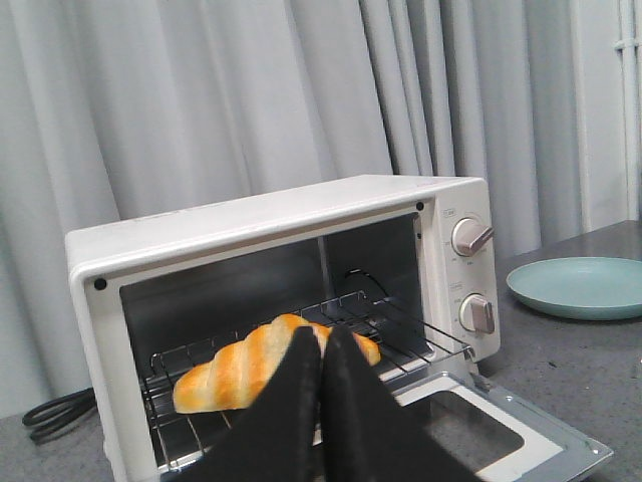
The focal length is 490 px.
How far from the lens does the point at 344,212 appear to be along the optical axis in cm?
39.5

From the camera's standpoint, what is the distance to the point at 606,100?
1.003 meters

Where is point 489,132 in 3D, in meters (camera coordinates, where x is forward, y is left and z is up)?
(0.922, -0.311, 0.165)

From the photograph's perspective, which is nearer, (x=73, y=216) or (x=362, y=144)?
(x=73, y=216)

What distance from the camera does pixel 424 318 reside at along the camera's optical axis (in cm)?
47.6

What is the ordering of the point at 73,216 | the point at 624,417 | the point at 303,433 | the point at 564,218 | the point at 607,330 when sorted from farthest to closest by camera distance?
the point at 564,218 > the point at 73,216 > the point at 607,330 > the point at 624,417 > the point at 303,433

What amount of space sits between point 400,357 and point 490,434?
0.112 meters

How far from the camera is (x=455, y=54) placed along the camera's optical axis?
2.856 feet

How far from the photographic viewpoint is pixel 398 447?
67 millimetres

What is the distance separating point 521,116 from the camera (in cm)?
91.1

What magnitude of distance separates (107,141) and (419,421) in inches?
19.97

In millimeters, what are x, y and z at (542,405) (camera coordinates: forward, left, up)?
(444, -196, -164)

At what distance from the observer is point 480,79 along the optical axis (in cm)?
90.3

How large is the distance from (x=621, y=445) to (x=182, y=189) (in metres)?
0.561

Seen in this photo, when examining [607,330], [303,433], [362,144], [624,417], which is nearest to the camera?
[303,433]

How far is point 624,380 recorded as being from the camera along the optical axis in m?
0.458

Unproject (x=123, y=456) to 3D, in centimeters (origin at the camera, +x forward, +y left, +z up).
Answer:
(33.7, 13.3, -15.9)

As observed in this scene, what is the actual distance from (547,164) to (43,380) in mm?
913

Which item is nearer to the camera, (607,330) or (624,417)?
(624,417)

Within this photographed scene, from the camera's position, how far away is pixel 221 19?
0.691 metres

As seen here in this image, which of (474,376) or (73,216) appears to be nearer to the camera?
(474,376)

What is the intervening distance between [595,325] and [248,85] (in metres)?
0.531

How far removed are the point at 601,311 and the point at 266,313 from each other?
385 millimetres
